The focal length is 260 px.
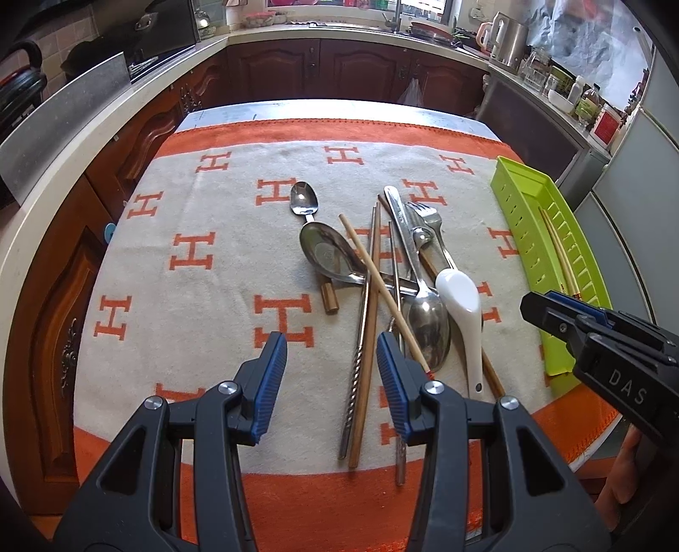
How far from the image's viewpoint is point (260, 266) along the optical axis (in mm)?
222

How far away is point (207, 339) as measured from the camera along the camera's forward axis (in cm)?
18.2

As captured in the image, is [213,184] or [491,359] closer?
[491,359]

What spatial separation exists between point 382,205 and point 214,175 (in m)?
0.207

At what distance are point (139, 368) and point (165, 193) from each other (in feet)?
0.691

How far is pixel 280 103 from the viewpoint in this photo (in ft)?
1.376

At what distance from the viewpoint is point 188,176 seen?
0.285m

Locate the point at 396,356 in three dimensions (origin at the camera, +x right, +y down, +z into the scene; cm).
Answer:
(2.6, 3.6, 9.8)

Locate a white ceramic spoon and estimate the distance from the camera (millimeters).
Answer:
(460, 292), 197 millimeters

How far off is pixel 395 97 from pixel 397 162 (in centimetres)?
83.9

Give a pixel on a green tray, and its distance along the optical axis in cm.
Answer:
[514,191], 25.9 cm

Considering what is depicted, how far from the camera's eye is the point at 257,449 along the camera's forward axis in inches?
5.56

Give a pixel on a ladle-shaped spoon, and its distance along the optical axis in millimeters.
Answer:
(329, 254), 213 millimeters

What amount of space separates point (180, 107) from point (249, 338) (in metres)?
0.622

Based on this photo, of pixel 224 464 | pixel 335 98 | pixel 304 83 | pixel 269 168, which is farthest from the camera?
pixel 335 98

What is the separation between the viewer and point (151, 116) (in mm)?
368

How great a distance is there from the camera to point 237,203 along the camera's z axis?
0.262 meters

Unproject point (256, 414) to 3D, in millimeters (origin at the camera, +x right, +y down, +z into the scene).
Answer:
(-24, 47, 70)

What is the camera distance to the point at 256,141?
0.330 metres

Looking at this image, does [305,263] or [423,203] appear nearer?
[305,263]
